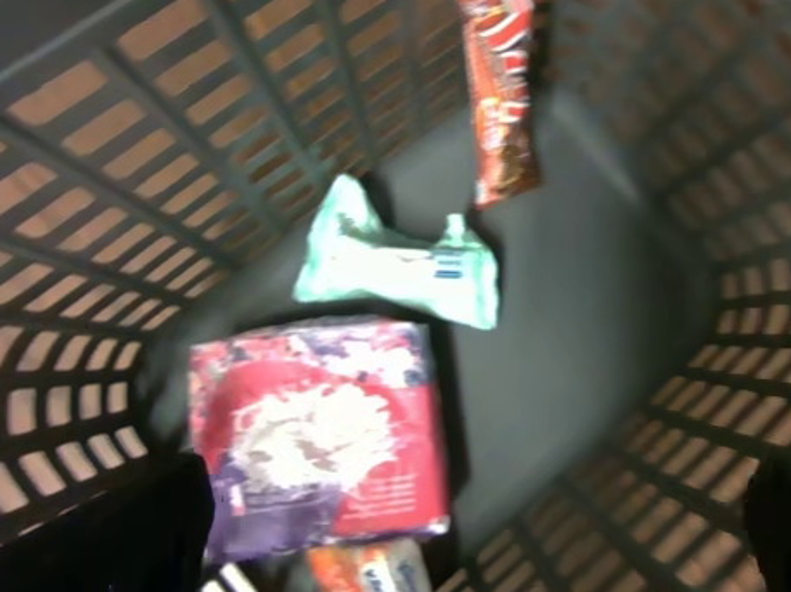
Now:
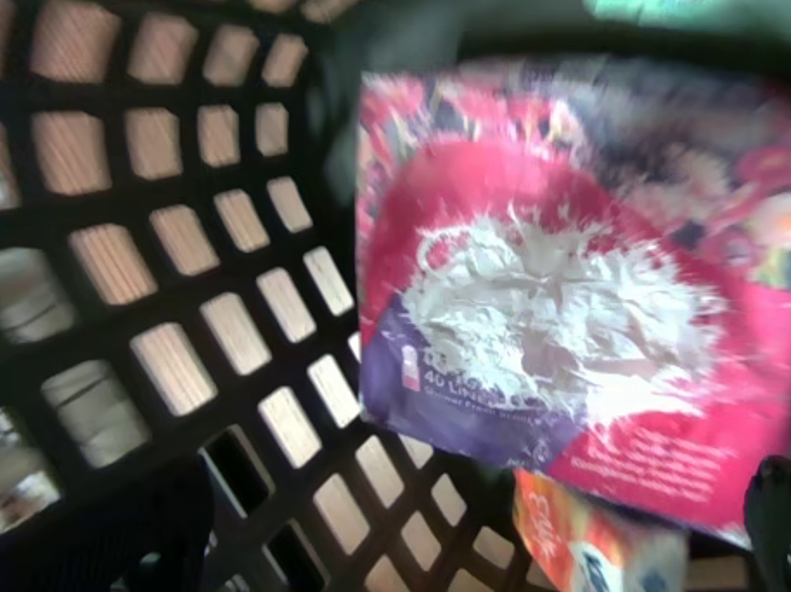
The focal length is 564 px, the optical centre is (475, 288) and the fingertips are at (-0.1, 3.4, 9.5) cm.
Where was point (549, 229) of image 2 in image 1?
[301, 391]
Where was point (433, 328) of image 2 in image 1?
[253, 455]
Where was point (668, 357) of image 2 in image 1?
[371, 432]
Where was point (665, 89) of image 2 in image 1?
[337, 322]
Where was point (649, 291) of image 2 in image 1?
[353, 405]
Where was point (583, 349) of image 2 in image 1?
[331, 443]
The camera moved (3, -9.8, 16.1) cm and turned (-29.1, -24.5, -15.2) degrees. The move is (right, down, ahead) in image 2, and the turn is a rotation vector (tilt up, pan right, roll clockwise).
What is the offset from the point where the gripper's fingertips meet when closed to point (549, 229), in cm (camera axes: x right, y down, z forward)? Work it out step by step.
Same point in image 1: (301, 391)
Lens distortion: small
Corrected for the turn = (301, 391) rotated by (29.1, 24.5, 15.2) degrees = (567, 79)
Parallax in y = 79 − 229 = -150 px
Pixels from centre = 79 − 288 = -209 px
Depth = (focal length × move down − pixels from centre × move ahead) ÷ parallax = (564 × (-9.8) − (-209) × 16.1) ÷ (-150) = (-5527.2 − (-3364.9)) ÷ (-150) = -2162.3 ÷ (-150) = 14.4 cm
Right of the camera = (x − centre x) × depth ÷ focal length = (549 − 475) × 14.4 ÷ 564 = 1.9 cm
Down from the camera = (y − centre y) × depth ÷ focal length = (229 − 288) × 14.4 ÷ 564 = -1.5 cm
Offset = (right, down, depth) − fingertips = (1.9, -1.5, 14.4) − (-0.1, 3.4, 9.5) = (2.0, -4.9, 4.9) cm
Between the fingers? no
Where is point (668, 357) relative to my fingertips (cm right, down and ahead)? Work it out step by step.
Same point in image 1: (371, 432)
Lens distortion: small
Corrected for the turn = (371, 432) rotated by (29.1, 24.5, 15.2) degrees = (624, 139)
Parallax in y = 139 − 357 = -218 px
Pixels from centre = 139 − 288 = -149 px
Depth = (focal length × move down − pixels from centre × move ahead) ÷ parallax = (564 × (-9.8) − (-149) × 16.1) ÷ (-218) = (-5527.2 − (-2398.9)) ÷ (-218) = -3128.3 ÷ (-218) = 14.4 cm
Right of the camera = (x − centre x) × depth ÷ focal length = (668 − 475) × 14.4 ÷ 564 = 4.9 cm
Down from the camera = (y − centre y) × depth ÷ focal length = (357 − 288) × 14.4 ÷ 564 = 1.8 cm
Offset = (right, down, depth) − fingertips = (4.9, 1.8, 14.4) − (-0.1, 3.4, 9.5) = (5.0, -1.6, 4.9) cm
Between the fingers? no
